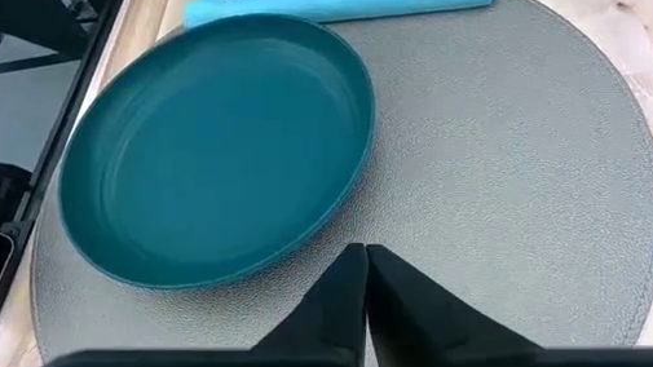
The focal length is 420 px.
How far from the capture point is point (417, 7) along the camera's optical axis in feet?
0.999

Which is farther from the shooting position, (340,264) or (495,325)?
(340,264)

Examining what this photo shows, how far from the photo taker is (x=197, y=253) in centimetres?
23.4

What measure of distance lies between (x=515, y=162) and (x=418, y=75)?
8.7 cm

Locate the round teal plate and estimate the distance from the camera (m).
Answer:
[217,146], 0.272 m

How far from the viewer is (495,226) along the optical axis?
214 millimetres

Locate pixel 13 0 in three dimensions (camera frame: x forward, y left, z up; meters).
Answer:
(1.736, 1.316, 0.769)

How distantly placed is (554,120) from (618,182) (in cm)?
4.8

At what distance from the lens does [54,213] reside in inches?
11.11

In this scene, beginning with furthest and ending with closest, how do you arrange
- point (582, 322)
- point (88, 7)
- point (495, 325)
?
1. point (88, 7)
2. point (582, 322)
3. point (495, 325)

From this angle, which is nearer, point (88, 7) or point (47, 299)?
point (47, 299)

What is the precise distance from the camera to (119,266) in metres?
0.221

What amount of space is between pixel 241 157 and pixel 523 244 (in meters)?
0.169

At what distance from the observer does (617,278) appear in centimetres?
19.0

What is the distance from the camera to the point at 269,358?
33 mm

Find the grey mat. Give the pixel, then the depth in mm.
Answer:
(528, 198), 218 mm

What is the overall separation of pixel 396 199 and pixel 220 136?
4.87 inches

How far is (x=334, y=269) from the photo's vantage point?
3.41 inches

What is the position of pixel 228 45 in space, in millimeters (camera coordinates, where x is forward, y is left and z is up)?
(305, 72, 101)
